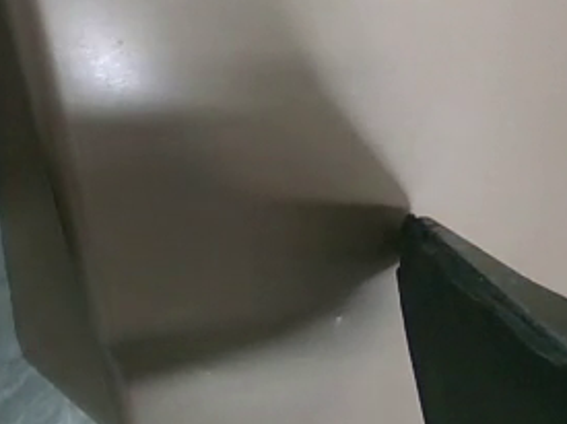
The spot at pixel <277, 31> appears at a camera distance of 12.4 cm.
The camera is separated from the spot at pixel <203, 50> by 12.0 cm.
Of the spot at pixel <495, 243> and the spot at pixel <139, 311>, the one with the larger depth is the spot at pixel <495, 243>.
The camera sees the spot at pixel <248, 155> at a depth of 13.2 cm.
